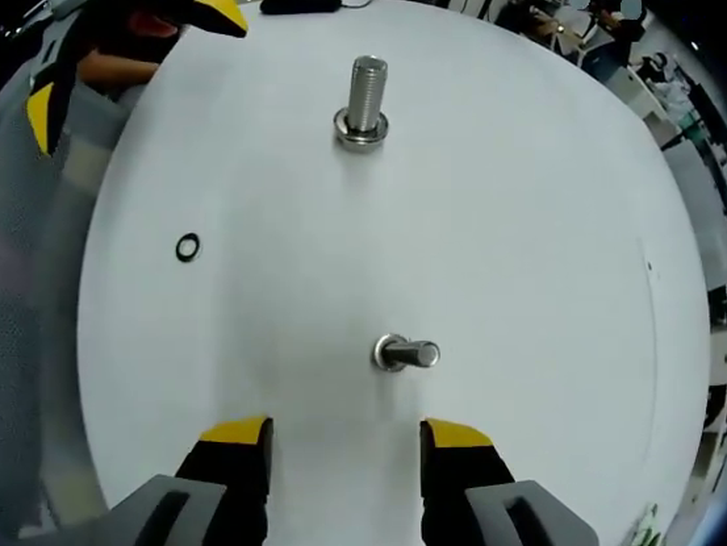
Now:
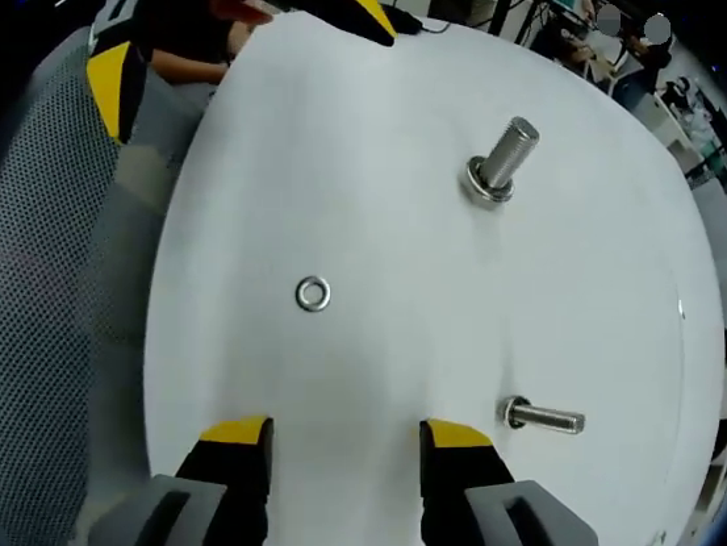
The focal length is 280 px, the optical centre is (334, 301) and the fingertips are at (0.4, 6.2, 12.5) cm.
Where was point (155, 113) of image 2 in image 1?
[88, 121]
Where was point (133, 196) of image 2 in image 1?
[74, 189]
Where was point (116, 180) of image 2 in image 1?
[64, 176]
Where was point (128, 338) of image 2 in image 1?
[65, 309]
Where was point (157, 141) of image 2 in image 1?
[95, 141]
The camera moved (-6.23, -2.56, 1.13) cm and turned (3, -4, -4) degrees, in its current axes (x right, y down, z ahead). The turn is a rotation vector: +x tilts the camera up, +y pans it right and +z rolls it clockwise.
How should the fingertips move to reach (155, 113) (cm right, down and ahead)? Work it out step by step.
Match in image 1: (88, 121)
Lens distortion: too large to triangulate
Depth ≈ 15.7 cm
Right of the camera ≈ -14.8 cm
Down from the camera ≈ -15.5 cm
From the fingertips = (right, down, depth) - fingertips = (-14.8, -15.5, 15.7) - (0.4, 6.2, 12.5) = (-15.2, -21.7, 3.2) cm
If I closed now, would that point be between the fingertips? no
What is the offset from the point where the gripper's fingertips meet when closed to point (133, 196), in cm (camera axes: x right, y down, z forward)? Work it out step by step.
Match in image 1: (74, 189)
Lens distortion: too large to triangulate
Depth ≈ 15.9 cm
Right of the camera ≈ -15.0 cm
Down from the camera ≈ -7.8 cm
From the fingertips = (right, down, depth) - fingertips = (-15.0, -7.8, 15.9) - (0.4, 6.2, 12.5) = (-15.4, -14.0, 3.4) cm
If I closed now, would that point be between the fingertips? no
